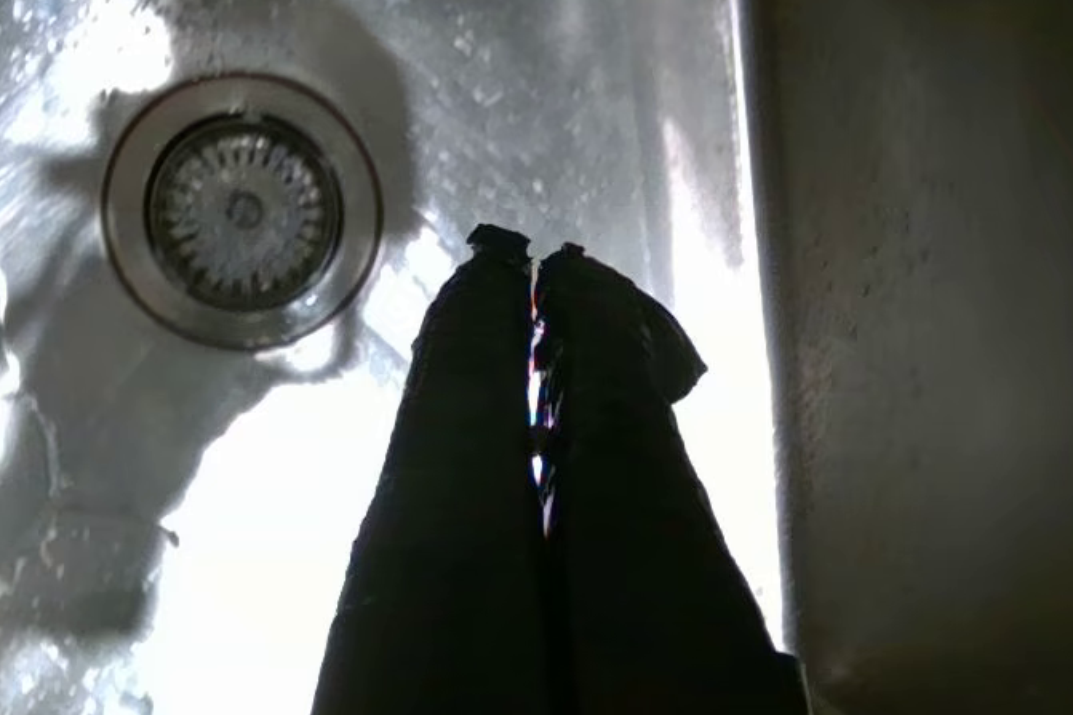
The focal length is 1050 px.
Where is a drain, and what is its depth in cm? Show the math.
Pixel: (240, 194)
Edge pixels: (104, 211), (378, 211)
Span in the image = 378 − 104 = 274 px
Actual span ≈ 11.7 cm
Distance = focal length × actual span / span in the image = 1050 × 11.7 / 274 = 44.8 cm
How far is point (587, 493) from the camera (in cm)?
9.5
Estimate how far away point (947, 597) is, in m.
0.393
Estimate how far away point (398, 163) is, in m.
0.462
